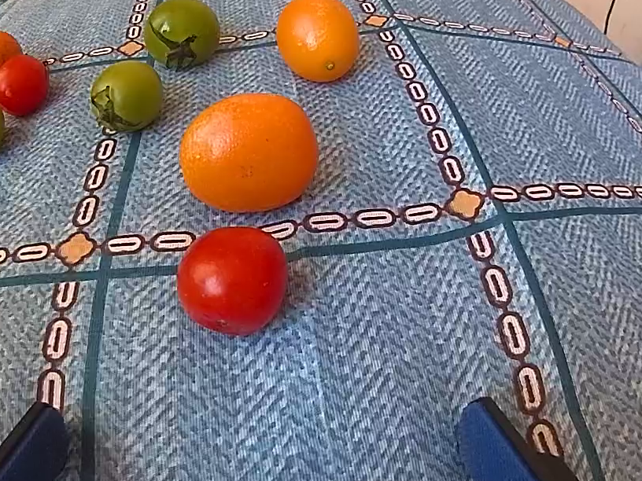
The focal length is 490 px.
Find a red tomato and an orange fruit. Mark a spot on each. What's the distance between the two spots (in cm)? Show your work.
Red tomato: pixel (233, 277), depth ~ 11.3 cm
Orange fruit: pixel (250, 152), depth ~ 13.1 cm
Gap across the image ~ 3.4 cm
Depth gap = 13.1 - 11.3 = 1.8 cm
Total distance = sqrt(gap across the image**2 + depth gap**2) = sqrt(3.4**2 + 1.8**2) = 3.8 cm
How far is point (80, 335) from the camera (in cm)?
12.7
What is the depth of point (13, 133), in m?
0.18
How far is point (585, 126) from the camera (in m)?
0.18
